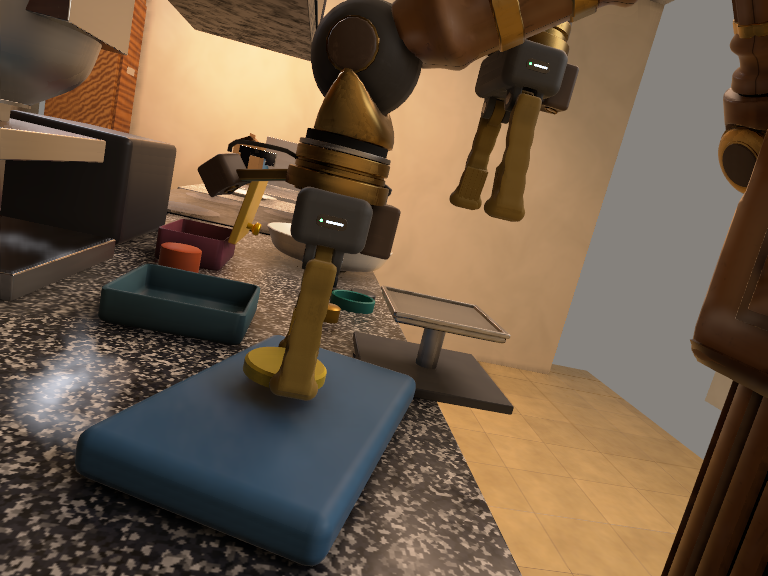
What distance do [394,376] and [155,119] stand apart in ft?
11.347

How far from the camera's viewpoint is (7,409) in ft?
1.110

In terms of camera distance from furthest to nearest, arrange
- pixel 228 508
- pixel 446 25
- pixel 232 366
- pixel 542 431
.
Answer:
pixel 542 431, pixel 232 366, pixel 446 25, pixel 228 508

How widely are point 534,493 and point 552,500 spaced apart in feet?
0.250

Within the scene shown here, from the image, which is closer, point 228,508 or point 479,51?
point 228,508

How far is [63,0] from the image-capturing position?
505 mm

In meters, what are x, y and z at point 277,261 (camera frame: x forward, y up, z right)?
(1.033, 0.051, -0.207)

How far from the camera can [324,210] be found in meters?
0.324

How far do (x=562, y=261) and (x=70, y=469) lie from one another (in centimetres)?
391.5

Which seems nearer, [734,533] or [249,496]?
[249,496]

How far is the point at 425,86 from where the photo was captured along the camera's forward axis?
3.530 m

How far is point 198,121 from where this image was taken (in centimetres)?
342.1

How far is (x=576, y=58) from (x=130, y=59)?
9.328ft

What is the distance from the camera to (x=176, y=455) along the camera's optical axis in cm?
28.1

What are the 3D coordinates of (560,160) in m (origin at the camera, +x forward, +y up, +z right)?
(3.741, 0.896, 1.241)

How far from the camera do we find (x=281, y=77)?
134.60 inches

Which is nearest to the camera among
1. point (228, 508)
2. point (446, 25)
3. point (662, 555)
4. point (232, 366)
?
point (228, 508)

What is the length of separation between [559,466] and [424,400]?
234.1cm

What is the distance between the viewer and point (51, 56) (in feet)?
1.782

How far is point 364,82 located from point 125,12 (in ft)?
1.550

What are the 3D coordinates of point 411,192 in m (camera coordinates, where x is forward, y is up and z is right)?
(3.673, 0.659, 0.190)

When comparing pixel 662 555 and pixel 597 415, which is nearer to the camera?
pixel 662 555

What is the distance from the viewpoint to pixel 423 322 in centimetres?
52.3
